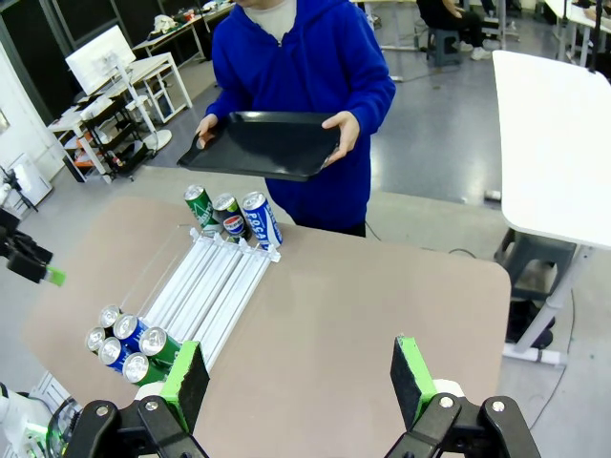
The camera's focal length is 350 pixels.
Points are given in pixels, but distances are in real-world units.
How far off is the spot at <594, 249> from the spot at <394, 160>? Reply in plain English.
Going straight from the spot at <394, 160> to the spot at <594, 249> covers 1646 millimeters.
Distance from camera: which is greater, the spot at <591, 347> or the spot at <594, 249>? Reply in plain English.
Between the spot at <591, 347> and the spot at <594, 249>, the more distant from the lens is the spot at <591, 347>.
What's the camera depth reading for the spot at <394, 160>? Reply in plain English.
The spot at <394, 160> sits 2239 millimeters from the camera.
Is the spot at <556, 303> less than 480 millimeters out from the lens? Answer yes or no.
No.
